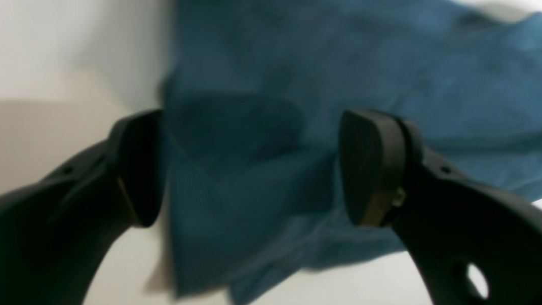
depth to the point at x=137, y=291: 5 inches.
the point at x=115, y=20 z distance from camera: 4 inches.
the point at x=420, y=291 observed depth: 8 inches.
the point at x=201, y=57 camera depth: 4 inches.
sensor-to-point at x=102, y=292 distance: 4 inches.
the point at x=106, y=70 observed depth: 4 inches.
the point at x=201, y=57 ↔ the point at x=420, y=291 distance: 8 inches.
point-to-point distance the point at x=382, y=265–the point at x=137, y=291: 5 inches.
